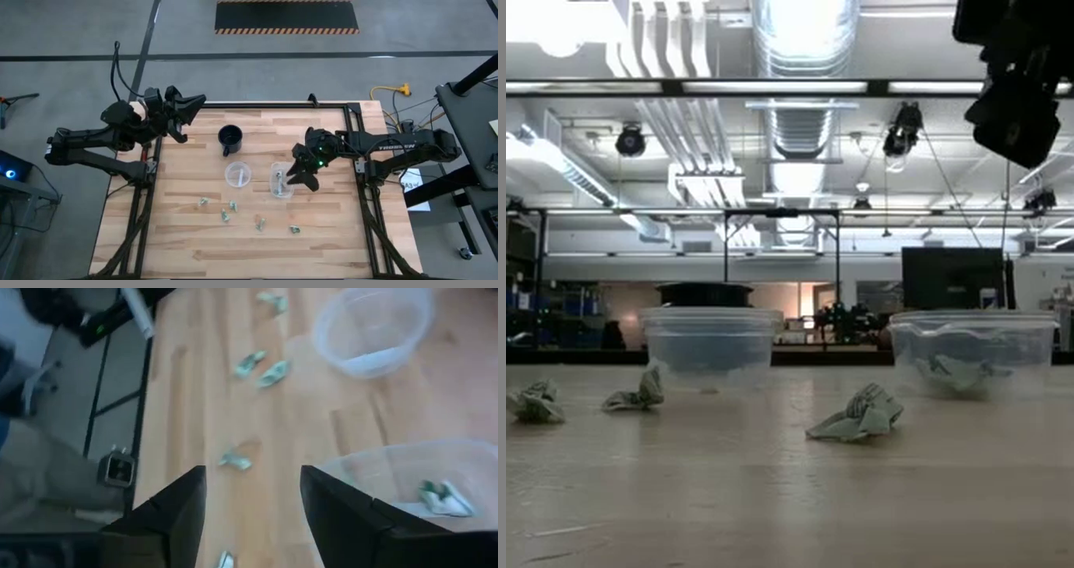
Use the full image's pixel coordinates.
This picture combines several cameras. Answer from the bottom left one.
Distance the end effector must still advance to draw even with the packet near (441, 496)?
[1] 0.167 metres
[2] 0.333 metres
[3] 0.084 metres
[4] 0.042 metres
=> [3]
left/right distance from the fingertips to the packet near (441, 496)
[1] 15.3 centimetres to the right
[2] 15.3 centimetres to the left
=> [1]
